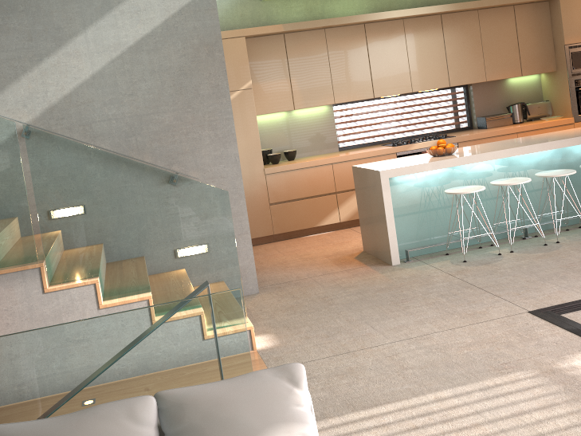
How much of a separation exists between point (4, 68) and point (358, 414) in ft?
13.0

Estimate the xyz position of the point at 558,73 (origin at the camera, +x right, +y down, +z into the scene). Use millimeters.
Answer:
(3591, -1932, 9362)

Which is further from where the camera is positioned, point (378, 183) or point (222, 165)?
point (378, 183)

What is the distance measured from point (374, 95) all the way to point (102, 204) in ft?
16.2

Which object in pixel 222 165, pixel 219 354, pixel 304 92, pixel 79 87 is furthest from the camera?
pixel 304 92

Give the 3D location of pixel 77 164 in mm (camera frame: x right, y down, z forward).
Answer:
(-1409, -353, 4625)

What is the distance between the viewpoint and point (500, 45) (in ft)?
29.9

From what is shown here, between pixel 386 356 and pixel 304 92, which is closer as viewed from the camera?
pixel 386 356

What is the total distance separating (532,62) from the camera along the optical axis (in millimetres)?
9264

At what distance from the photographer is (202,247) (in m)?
4.90

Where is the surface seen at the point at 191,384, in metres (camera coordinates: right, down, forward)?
(-0.38, 0.64, 2.81)

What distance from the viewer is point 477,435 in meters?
3.45

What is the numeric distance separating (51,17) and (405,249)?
380 centimetres

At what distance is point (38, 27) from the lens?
5.67 metres

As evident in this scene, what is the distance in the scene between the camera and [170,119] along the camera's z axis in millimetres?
6023

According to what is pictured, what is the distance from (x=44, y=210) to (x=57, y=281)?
0.48 metres

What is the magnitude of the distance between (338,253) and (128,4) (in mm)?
3325

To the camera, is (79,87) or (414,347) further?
(79,87)

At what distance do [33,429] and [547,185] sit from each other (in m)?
6.16

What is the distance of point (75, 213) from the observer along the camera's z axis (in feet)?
15.3

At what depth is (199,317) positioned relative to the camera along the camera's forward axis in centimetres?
278

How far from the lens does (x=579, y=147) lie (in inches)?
283

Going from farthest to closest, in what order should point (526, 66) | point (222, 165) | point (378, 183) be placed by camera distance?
point (526, 66) → point (378, 183) → point (222, 165)
